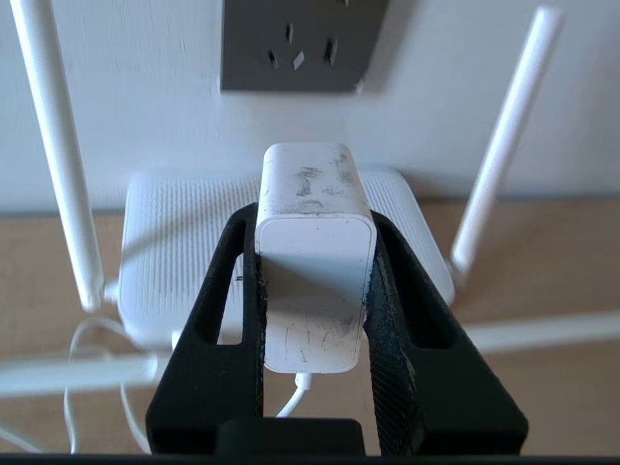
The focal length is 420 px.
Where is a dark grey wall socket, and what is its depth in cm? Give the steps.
Location: (298, 44)
Edge pixels: (221, 47), (376, 47)
Size in pixels = 376 − 221 = 155 px
Physical size ≈ 9.2 cm
Depth = focal length × physical size ÷ size in pixels = 420 × 9.2 ÷ 155 = 24.9 cm
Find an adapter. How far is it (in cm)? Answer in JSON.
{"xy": [312, 258], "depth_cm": 10.5}
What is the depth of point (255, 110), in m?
0.282
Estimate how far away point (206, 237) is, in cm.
26.1
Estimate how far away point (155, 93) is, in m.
0.260
